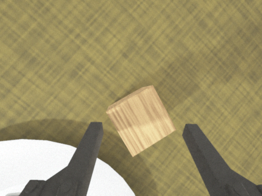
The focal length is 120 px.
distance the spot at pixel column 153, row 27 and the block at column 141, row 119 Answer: Around 109 mm.
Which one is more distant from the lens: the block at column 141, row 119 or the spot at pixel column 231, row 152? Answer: The spot at pixel column 231, row 152.
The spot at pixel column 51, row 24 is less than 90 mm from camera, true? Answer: No.
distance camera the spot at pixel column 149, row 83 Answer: Around 142 mm.
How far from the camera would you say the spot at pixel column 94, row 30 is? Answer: Around 131 mm.
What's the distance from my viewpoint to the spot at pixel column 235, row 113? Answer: Around 159 mm.
